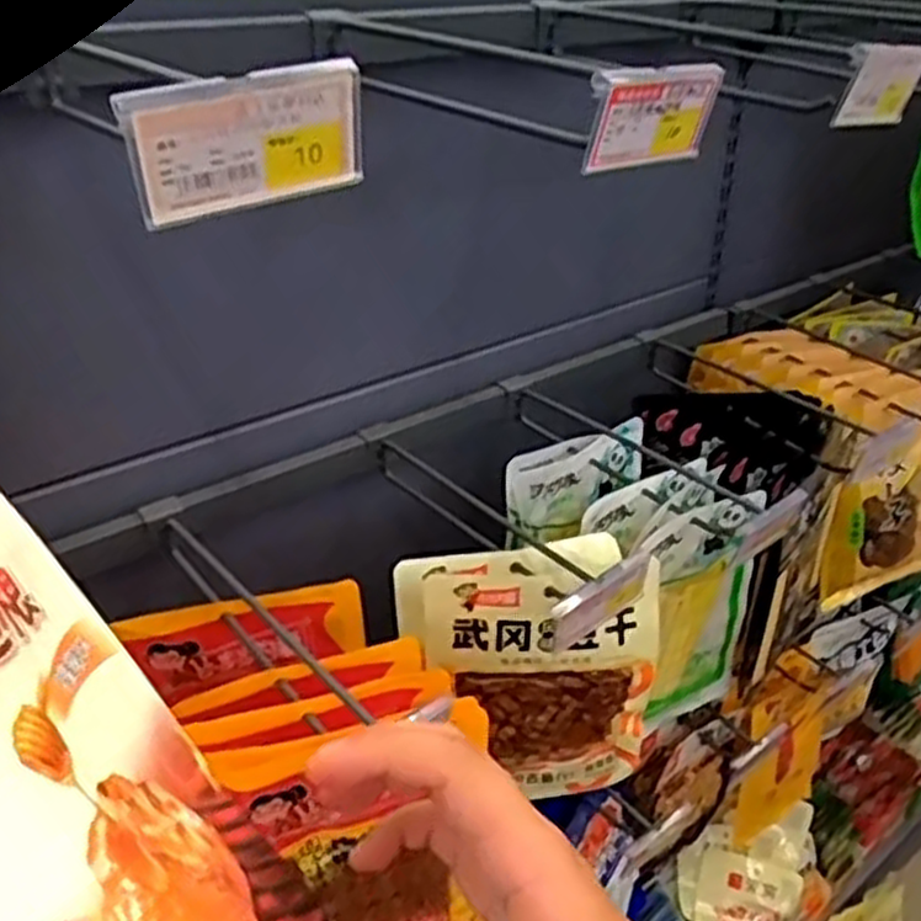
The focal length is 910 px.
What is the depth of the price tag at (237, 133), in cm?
31.0
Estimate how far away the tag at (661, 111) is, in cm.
42.4
